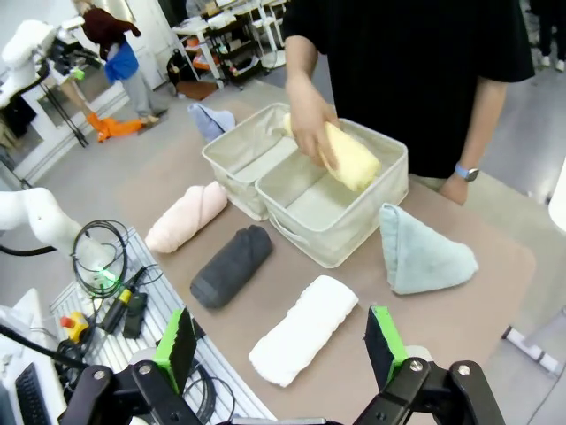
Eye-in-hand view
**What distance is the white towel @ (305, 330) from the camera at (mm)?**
Roughly 527 millimeters.

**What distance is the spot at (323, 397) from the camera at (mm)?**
Roughly 511 millimeters.

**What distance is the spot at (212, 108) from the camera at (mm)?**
Roughly 3006 millimeters.

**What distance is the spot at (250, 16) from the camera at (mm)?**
Roughly 2772 millimeters.

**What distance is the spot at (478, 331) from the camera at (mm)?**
Roughly 497 millimeters.

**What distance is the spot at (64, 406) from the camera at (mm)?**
Roughly 676 millimeters.

